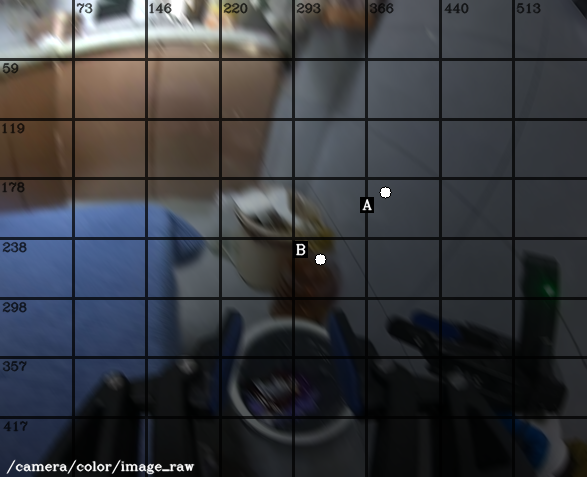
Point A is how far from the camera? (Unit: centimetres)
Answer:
52.9
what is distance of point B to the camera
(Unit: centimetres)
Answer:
73.2
